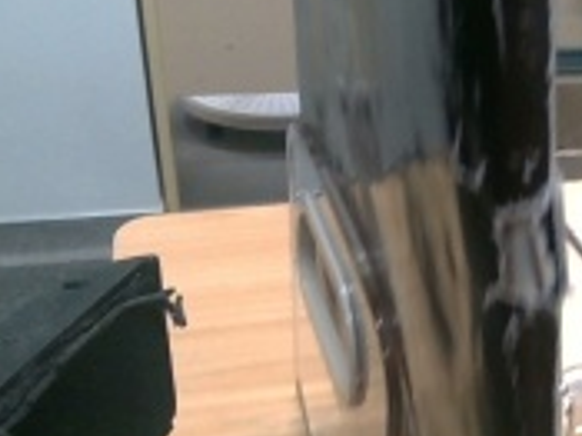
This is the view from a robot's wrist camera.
quick check: the surface at [281, 84] or the surface at [201, 247] closer to cam?
Answer: the surface at [201, 247]
quick check: the surface at [54, 108] or the surface at [580, 104] closer to cam?
Answer: the surface at [54, 108]
quick check: the surface at [31, 267] or the surface at [277, 324] closer to cam?
Answer: the surface at [277, 324]
How far is the surface at [281, 351] from where the picture was taken?
Answer: 0.38 m
What's the as-the-crow-flies distance from the surface at [31, 267] to the surface at [281, 84]?
Answer: 0.63 m
what is distance between the surface at [201, 247] and the surface at [54, 108]
Answer: 1.15 m
How far from the surface at [281, 351] is the surface at [277, 324]?
Answer: 0.02 m
